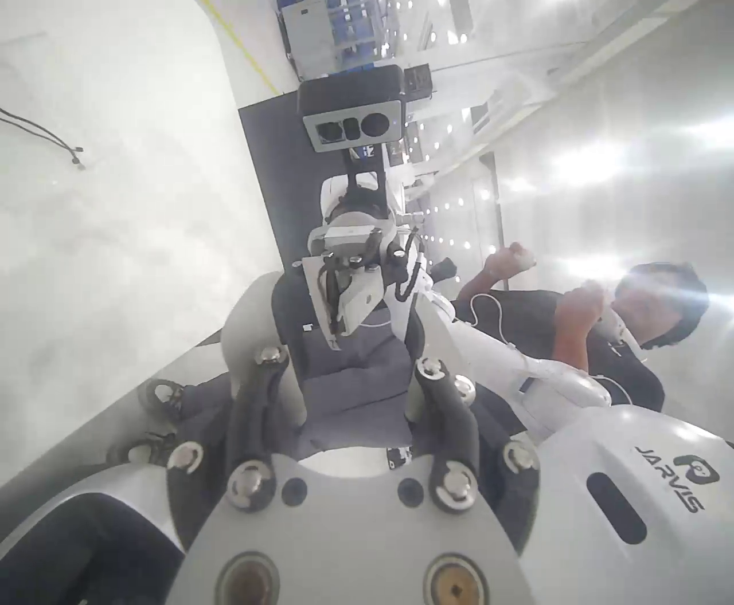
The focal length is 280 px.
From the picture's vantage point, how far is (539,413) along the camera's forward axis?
1.462 feet

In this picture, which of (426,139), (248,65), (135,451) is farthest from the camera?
(426,139)

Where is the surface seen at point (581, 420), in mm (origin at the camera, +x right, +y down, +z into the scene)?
(284, 148, 330)

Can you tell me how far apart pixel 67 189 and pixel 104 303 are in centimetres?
10.1

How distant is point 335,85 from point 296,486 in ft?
0.667

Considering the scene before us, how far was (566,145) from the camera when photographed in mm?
4070

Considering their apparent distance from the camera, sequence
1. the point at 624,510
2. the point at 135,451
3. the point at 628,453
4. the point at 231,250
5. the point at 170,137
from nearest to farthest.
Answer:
the point at 624,510, the point at 628,453, the point at 170,137, the point at 231,250, the point at 135,451

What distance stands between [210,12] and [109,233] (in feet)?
9.657

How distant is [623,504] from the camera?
22.5 centimetres

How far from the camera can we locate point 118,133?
0.911ft

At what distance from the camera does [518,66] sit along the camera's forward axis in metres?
4.256

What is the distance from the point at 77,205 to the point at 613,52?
18.196ft

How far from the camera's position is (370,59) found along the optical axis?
4.448m

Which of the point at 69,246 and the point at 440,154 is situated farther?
the point at 440,154

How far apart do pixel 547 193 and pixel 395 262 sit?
577.3 cm

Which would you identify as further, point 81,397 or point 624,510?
point 624,510

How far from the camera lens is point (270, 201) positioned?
2.958ft

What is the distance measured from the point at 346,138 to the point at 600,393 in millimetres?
521

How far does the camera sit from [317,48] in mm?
4267

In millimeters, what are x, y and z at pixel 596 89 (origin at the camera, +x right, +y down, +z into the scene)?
(3326, -2953, 3461)

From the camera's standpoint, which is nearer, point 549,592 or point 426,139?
point 549,592

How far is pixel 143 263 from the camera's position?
28.4 centimetres

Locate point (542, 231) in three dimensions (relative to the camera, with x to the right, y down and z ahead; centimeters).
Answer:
(335.9, -127.7, 484.1)
